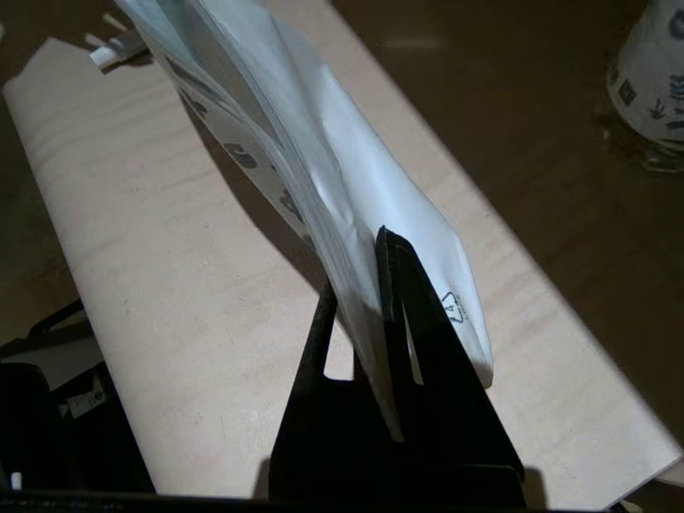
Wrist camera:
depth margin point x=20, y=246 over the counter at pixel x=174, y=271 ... 867 mm
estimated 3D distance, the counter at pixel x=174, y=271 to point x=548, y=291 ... 178 mm
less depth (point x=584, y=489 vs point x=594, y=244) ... Point x=584, y=489
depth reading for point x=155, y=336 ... 220 mm
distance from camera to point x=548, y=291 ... 212 mm
